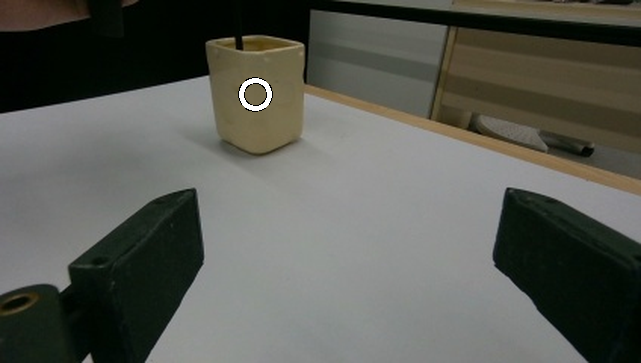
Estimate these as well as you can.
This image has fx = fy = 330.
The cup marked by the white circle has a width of 9.6 centimetres.
